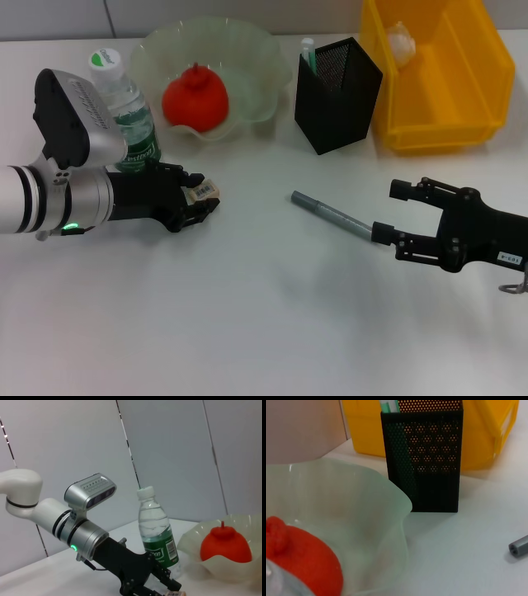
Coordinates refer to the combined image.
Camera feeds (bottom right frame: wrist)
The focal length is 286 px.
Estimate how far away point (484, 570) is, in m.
0.243
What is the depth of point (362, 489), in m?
0.280
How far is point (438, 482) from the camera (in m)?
0.284
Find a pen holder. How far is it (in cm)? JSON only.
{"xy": [425, 456], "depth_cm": 26.9}
